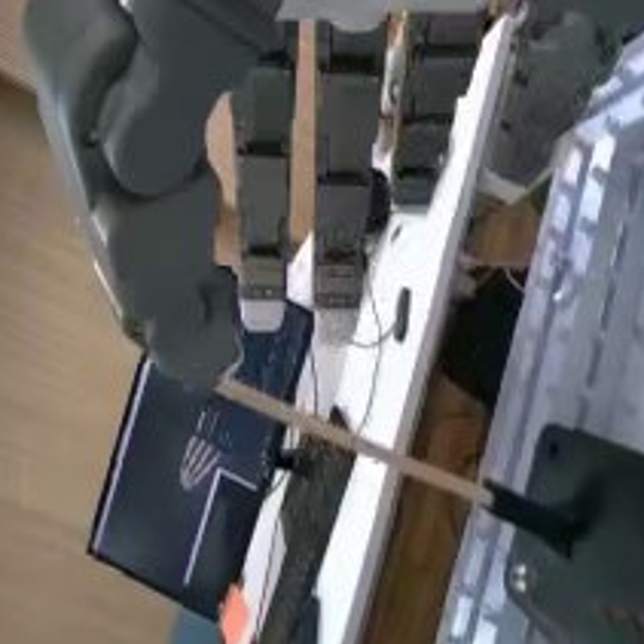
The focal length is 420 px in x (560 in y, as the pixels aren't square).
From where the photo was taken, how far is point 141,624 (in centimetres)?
251.9

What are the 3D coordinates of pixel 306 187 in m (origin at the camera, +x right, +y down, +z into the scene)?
(-0.092, -0.616, 2.538)

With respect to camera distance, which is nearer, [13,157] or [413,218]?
[413,218]

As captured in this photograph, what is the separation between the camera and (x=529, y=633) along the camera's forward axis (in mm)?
222

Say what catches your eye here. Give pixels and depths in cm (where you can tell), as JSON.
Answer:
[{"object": "dark plate", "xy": [599, 575], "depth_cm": 16.3}, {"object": "dark socket", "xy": [523, 511], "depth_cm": 17.6}, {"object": "chopstick", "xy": [340, 434]}]

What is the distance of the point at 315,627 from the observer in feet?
2.02

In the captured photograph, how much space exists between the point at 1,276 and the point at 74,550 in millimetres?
1270

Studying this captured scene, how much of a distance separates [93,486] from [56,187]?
134.8cm

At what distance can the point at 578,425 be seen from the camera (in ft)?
0.73

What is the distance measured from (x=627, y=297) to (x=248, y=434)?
0.78 metres

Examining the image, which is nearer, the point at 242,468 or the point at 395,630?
the point at 242,468

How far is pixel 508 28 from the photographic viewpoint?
60.2cm

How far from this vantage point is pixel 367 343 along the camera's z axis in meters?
0.78

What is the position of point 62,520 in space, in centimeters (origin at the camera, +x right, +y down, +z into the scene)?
(-150.8, 87.0, 247.2)

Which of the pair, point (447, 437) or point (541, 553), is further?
point (447, 437)

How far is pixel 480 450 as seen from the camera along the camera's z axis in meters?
1.51

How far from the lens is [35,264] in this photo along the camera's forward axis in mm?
2466

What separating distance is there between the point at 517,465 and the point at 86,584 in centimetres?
290.5
